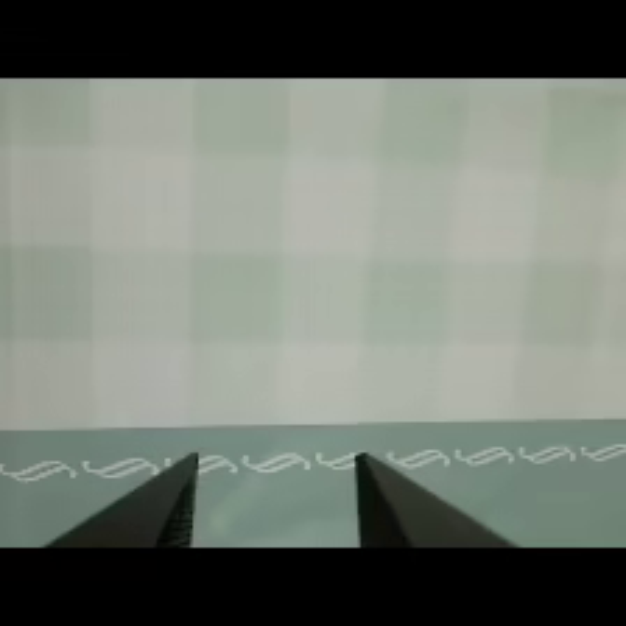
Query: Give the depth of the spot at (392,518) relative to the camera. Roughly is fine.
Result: About 16cm
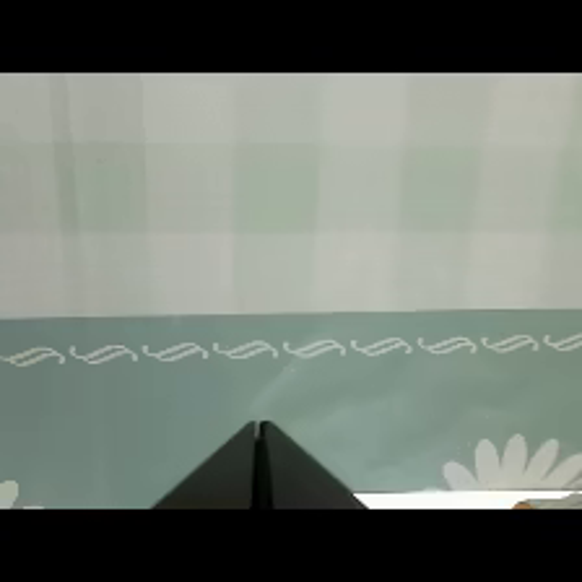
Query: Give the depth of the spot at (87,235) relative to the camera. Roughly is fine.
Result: About 29cm
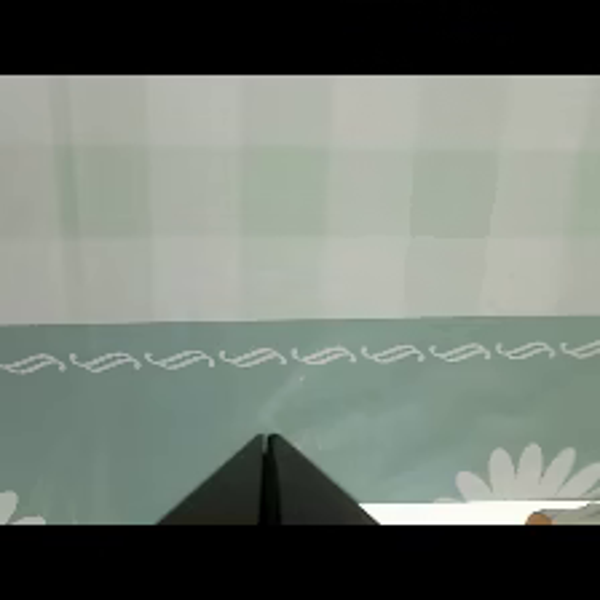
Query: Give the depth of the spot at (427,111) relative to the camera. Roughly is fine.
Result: About 29cm
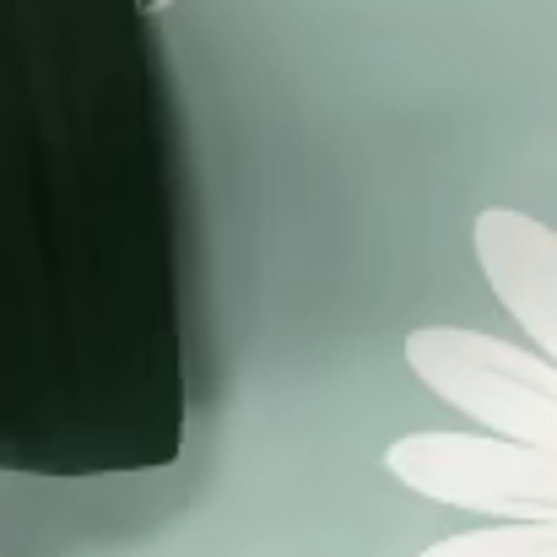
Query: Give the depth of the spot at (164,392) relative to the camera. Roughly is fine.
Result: About 23cm
